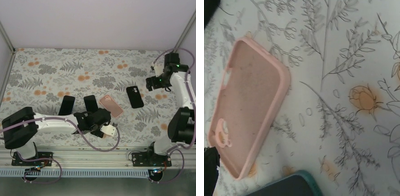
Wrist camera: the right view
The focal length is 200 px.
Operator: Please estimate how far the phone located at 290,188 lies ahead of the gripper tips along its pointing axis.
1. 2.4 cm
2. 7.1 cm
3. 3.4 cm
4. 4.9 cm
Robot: 4. 4.9 cm
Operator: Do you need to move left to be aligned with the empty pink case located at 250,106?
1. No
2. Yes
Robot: 2. Yes
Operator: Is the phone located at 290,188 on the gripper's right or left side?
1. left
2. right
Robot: 1. left
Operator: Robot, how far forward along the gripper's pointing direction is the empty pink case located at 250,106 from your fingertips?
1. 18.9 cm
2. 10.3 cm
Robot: 2. 10.3 cm
